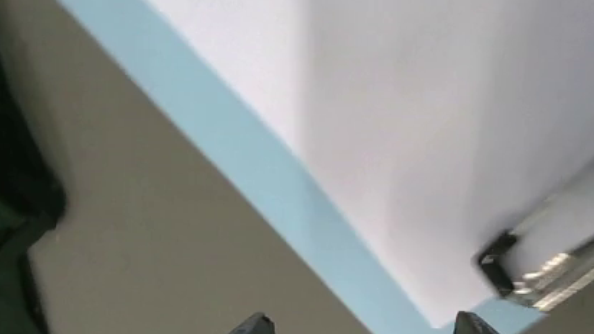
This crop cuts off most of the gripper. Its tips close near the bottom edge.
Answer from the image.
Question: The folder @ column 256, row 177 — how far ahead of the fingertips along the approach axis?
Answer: ~7.7 cm

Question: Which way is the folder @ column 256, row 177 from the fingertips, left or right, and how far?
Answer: left 4.2 cm

